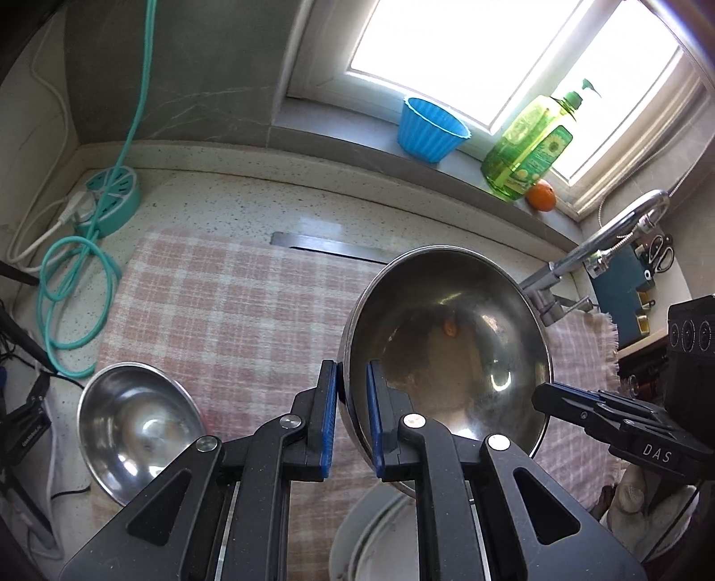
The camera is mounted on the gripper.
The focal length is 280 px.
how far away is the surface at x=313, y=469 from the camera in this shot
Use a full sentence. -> The range from the camera to the surface at x=313, y=469 is 6.5 centimeters.
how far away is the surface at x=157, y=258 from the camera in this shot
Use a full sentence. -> The range from the camera to the surface at x=157, y=258 is 23.0 centimeters.
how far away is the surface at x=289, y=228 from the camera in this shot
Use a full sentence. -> The range from the camera to the surface at x=289, y=228 is 34.2 centimeters.
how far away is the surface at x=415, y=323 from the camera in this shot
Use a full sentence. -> The range from the camera to the surface at x=415, y=323 is 16.0 centimeters.
